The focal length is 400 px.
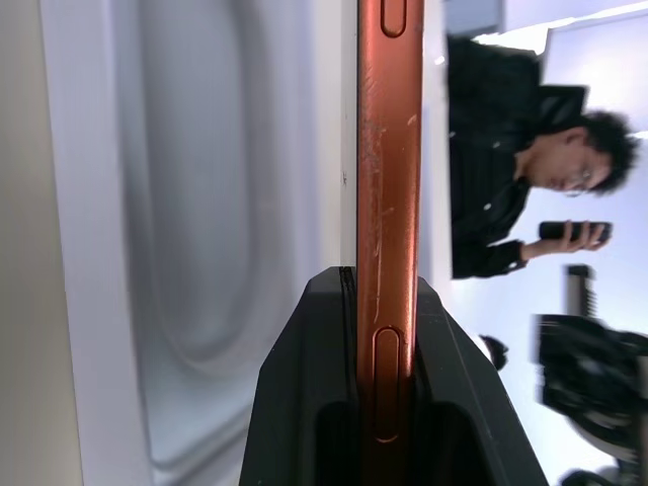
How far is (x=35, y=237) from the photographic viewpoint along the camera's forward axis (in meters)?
0.092

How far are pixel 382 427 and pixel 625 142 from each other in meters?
1.146

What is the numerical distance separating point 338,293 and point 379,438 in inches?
1.04

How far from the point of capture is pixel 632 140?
3.036 feet

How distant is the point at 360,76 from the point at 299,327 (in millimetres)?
43

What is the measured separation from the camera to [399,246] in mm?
62

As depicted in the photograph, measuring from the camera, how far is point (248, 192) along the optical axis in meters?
0.159

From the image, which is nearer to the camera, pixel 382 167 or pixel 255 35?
pixel 382 167

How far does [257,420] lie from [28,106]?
0.087 m

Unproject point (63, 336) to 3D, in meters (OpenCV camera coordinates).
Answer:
(-0.064, 0.023, 0.097)

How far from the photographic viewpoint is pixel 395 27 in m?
0.061

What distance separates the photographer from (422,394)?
5.8cm

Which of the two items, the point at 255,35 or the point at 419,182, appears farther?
the point at 255,35

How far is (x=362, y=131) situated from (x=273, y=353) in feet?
0.127

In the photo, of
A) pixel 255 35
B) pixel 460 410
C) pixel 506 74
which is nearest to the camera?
pixel 460 410

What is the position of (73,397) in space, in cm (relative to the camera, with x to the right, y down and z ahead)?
(-6.3, 3.9, 9.9)

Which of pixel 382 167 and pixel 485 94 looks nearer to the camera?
pixel 382 167

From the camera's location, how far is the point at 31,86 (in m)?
0.090

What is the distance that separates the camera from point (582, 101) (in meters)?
0.923

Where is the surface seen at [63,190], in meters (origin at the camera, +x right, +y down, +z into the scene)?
(-0.063, -0.013, 0.095)

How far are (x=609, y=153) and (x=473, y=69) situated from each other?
39.5cm

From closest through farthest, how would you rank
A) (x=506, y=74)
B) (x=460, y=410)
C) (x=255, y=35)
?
1. (x=460, y=410)
2. (x=255, y=35)
3. (x=506, y=74)

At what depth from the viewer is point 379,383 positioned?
0.061 m
